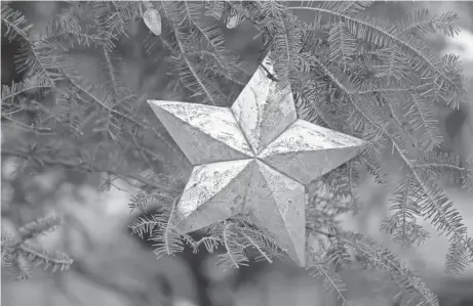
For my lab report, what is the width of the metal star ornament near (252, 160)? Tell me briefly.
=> About 134mm.
